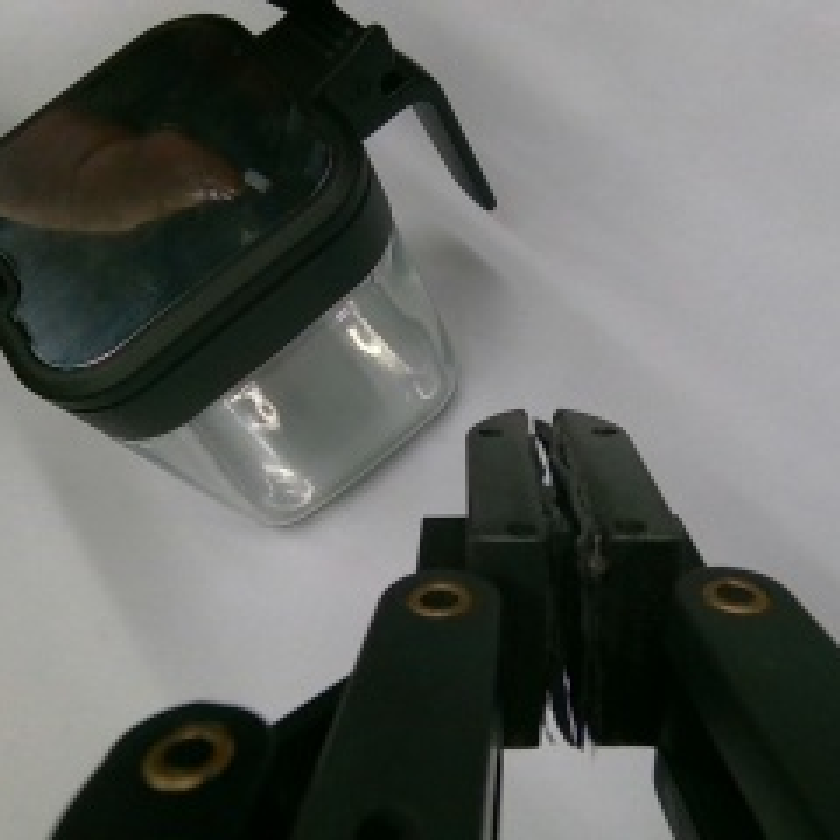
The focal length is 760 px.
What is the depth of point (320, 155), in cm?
13.3
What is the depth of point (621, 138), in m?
0.234
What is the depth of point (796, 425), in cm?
18.8
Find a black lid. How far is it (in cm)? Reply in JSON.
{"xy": [169, 218], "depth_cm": 13.5}
